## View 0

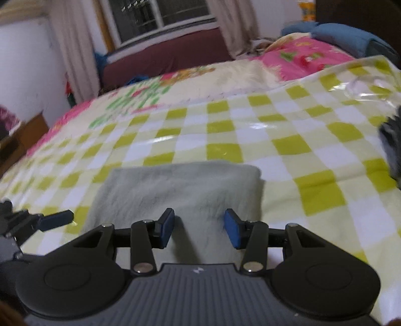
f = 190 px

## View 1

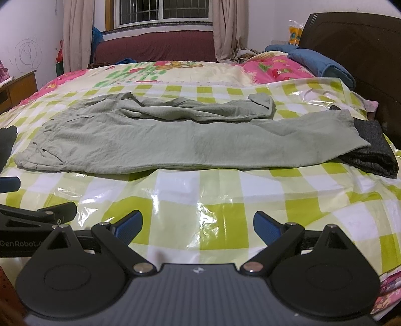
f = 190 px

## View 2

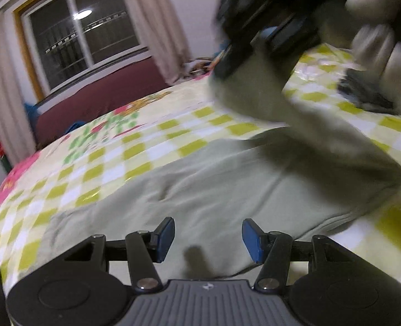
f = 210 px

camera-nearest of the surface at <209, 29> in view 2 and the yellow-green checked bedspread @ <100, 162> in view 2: The yellow-green checked bedspread @ <100, 162> in view 2
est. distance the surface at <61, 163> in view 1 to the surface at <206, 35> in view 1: 218.3cm
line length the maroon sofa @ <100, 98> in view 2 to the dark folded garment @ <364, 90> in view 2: 215.3cm
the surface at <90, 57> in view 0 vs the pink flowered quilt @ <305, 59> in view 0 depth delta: 126.5cm
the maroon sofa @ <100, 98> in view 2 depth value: 189.5cm
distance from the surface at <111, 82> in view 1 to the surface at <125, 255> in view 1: 85.3cm
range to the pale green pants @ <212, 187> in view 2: 22.8cm
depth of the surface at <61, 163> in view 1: 26.1cm
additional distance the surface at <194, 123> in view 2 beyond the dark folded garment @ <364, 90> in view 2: 20.9cm
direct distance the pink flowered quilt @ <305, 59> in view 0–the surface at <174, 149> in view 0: 55.9cm
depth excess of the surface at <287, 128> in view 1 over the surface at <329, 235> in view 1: 28.8cm
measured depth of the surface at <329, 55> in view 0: 41.9cm
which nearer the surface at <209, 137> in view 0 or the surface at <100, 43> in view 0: The surface at <209, 137> in view 0
